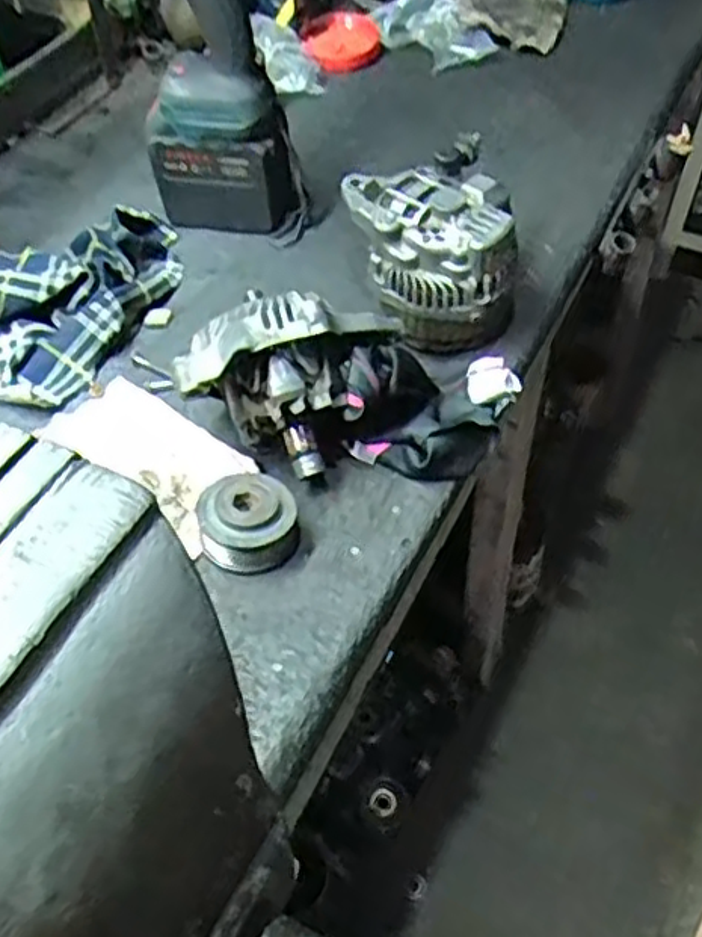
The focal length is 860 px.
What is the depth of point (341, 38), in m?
0.968
